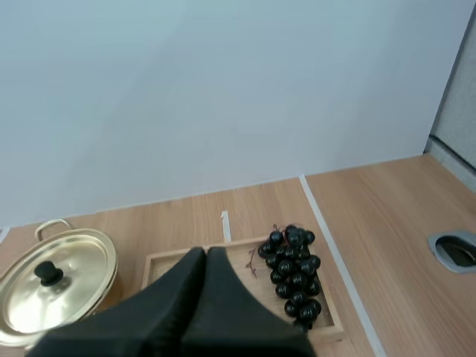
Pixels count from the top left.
[request] Which half of the photo should I crop off to keep the black knob, right or left?
[reply] Right.
[request] Splitting the image down the middle and listing items per half, on which half's list, right or left, does the lid appear?
[reply] Left.
